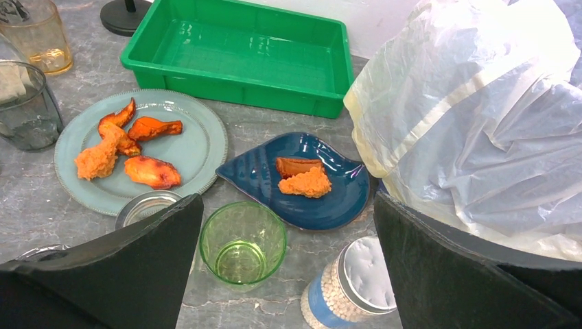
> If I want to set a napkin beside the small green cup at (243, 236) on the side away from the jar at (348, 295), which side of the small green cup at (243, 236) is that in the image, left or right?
left
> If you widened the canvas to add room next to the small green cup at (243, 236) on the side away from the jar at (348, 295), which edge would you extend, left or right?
left
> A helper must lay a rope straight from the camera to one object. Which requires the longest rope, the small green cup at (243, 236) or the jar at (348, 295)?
the small green cup
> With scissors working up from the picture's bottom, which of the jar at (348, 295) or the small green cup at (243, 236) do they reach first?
the jar
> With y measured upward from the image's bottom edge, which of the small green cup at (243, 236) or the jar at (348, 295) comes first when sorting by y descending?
the small green cup
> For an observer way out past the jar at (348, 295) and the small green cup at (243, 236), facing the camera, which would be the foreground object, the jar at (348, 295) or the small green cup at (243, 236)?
the small green cup
